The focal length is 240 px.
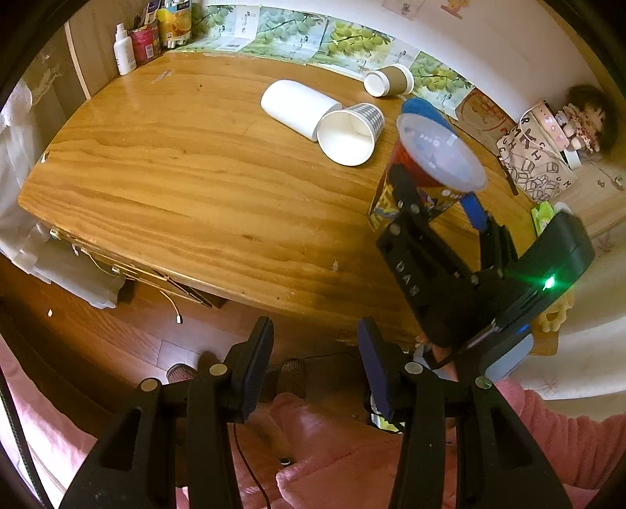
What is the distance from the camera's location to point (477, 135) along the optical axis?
1.408ft

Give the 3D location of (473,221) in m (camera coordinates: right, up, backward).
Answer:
(0.143, 0.036, -0.179)

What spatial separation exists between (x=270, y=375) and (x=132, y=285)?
2.237ft

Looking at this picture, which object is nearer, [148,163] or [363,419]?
[148,163]

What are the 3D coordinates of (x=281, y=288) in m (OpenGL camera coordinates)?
(-0.029, -0.025, -0.219)

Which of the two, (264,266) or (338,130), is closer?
(264,266)

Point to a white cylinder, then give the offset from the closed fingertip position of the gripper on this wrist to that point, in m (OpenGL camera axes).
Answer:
(297, 106), offset (-0.018, 0.218, -0.110)

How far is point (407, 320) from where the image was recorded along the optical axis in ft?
0.784

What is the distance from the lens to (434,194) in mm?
163

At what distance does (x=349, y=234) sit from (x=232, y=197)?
0.129 meters

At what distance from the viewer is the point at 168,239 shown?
0.678 feet

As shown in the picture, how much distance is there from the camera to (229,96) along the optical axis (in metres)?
0.284

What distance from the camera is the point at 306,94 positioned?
0.240m

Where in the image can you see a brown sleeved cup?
[389, 80]

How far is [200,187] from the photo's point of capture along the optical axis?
23.0 cm

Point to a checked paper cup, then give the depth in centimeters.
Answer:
[351, 131], 24.9 centimeters

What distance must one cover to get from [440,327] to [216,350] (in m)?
0.885

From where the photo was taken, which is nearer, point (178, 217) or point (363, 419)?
point (178, 217)

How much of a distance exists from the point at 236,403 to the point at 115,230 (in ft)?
0.793

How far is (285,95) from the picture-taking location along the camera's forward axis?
0.241 meters
